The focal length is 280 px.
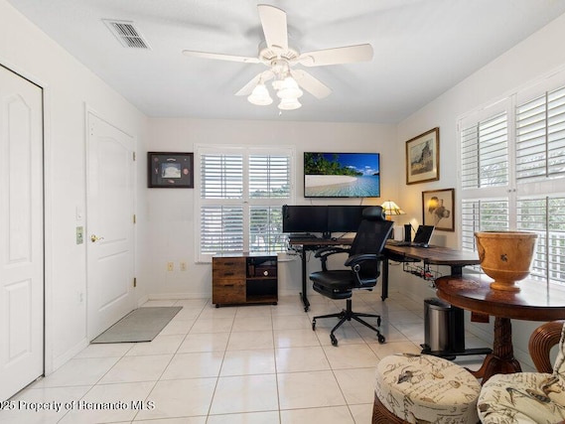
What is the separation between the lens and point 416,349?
233 centimetres

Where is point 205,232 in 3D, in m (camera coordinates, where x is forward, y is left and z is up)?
(3.89, 1.05, -0.29)

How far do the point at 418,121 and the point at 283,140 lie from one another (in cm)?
178

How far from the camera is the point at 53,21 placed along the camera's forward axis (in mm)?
1975

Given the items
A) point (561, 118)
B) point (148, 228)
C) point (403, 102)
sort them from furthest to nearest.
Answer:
1. point (148, 228)
2. point (403, 102)
3. point (561, 118)

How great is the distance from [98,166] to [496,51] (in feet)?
11.9

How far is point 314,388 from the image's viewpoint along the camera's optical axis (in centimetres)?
185

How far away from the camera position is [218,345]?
99.1 inches

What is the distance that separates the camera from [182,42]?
2130 mm

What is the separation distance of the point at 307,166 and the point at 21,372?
3314mm

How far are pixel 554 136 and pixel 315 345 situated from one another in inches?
93.1

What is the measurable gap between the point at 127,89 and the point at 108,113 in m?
0.32

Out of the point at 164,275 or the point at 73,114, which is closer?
the point at 73,114

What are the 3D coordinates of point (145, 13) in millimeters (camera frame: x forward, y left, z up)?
(1834, 871, 1269)

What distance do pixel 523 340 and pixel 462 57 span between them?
2.30m

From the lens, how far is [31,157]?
201 centimetres

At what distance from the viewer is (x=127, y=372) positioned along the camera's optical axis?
2128 mm

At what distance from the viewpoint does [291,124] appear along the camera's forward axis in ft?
12.9

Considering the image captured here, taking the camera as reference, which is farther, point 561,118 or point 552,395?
point 561,118

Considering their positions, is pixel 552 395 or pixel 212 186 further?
pixel 212 186

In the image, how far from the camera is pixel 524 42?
199cm

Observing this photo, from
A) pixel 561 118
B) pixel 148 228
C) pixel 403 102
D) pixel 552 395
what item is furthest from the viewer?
pixel 148 228

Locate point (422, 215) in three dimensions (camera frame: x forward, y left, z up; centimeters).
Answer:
(337, -173, -5)
